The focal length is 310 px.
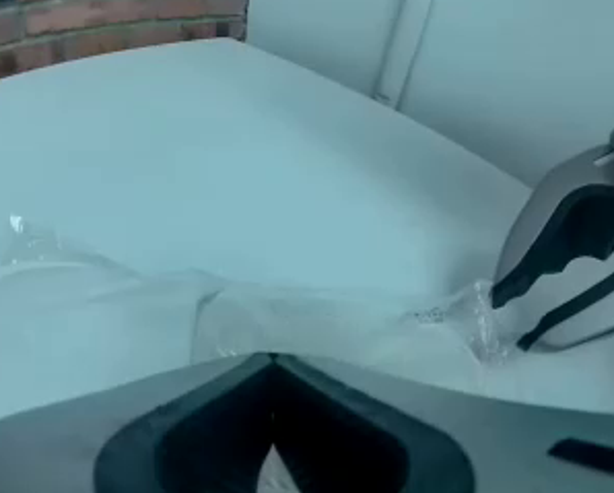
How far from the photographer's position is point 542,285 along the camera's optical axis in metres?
0.26

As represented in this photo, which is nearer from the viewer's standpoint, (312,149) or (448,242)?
(448,242)

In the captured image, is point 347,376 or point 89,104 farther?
point 89,104

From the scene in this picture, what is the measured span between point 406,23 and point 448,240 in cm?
38.6

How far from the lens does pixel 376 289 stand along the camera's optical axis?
8.58 inches

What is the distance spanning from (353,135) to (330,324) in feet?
0.89

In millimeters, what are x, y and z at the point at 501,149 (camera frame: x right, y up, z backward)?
(322, 149, -459)

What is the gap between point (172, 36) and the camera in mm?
519

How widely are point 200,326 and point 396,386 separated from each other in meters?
0.11

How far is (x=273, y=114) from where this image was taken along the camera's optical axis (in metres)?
0.36

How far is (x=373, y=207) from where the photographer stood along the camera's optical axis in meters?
0.28

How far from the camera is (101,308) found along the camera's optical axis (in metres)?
0.16

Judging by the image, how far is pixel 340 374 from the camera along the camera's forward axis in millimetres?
94

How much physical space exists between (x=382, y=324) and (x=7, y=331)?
0.22 metres

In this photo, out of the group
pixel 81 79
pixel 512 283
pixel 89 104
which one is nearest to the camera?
pixel 512 283

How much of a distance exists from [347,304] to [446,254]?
116 mm

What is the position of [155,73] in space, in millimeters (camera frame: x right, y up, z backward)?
(-222, 256, -384)

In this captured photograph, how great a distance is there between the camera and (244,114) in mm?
347

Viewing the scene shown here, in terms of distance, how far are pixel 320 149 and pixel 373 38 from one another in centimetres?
32.1

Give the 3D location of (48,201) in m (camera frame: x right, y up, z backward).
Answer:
(-0.198, 0.030, -0.191)

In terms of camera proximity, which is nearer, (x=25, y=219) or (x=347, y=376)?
(x=347, y=376)

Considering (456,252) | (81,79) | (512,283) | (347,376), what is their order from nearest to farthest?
1. (347,376)
2. (512,283)
3. (456,252)
4. (81,79)

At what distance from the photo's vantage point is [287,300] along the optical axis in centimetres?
18.9
